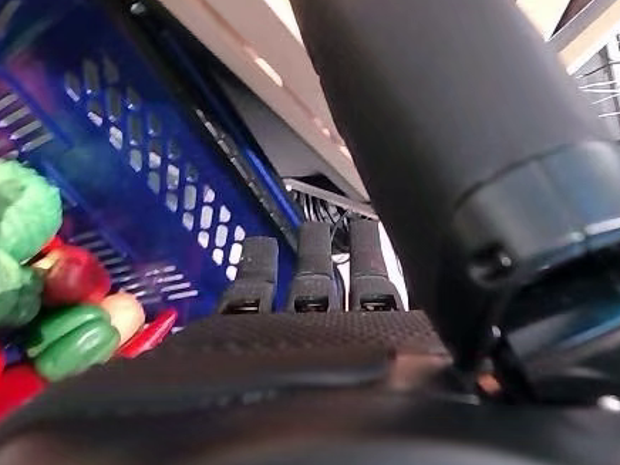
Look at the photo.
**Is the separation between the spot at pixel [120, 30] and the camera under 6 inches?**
nope

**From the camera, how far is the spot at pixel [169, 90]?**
14.5 inches

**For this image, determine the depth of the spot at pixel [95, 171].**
18.2 inches

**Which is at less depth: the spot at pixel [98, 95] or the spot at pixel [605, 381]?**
the spot at pixel [605, 381]

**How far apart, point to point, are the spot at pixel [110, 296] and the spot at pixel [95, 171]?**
6.1 inches

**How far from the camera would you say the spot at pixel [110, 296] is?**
21.2 inches

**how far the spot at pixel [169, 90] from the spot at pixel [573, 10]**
17.8 inches

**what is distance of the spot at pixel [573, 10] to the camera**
17.9 inches

